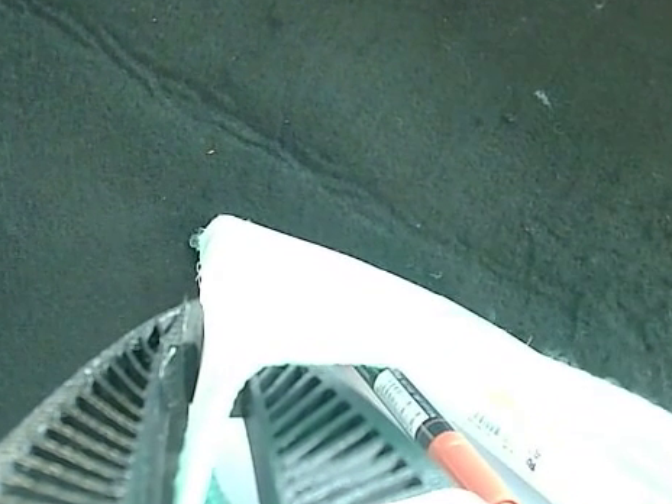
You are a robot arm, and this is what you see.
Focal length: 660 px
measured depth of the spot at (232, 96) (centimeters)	26.7
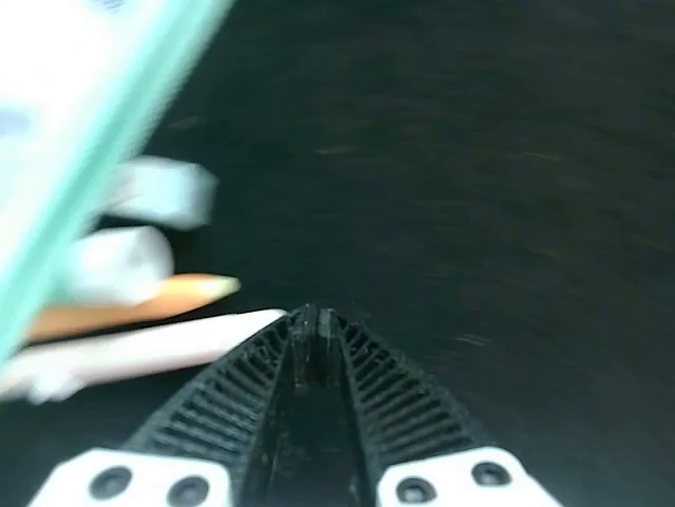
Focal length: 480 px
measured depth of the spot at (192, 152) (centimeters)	18.5
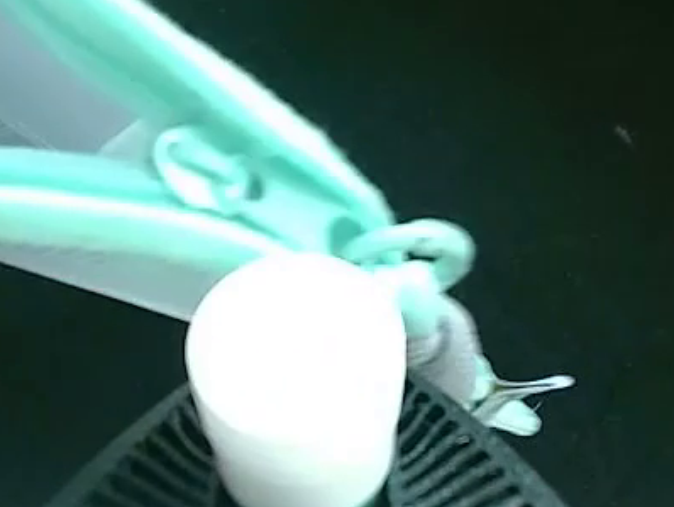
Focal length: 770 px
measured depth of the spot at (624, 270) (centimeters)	32.0
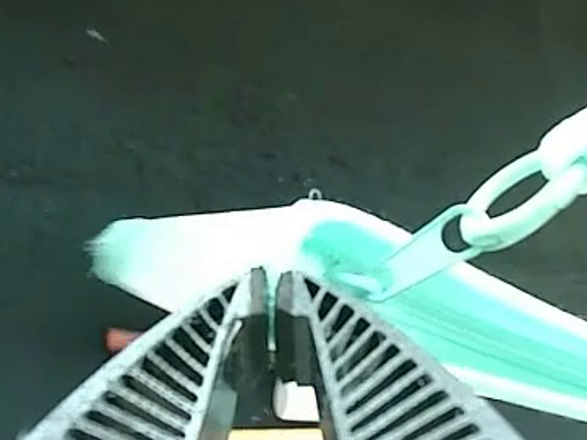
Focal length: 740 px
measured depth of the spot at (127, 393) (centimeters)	9.8
